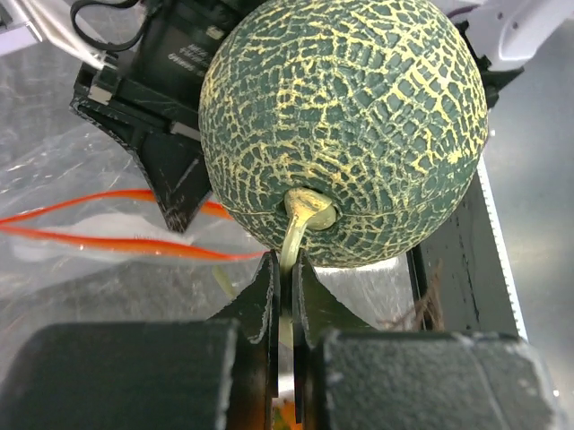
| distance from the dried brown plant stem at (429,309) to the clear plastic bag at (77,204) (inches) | 16.0 |
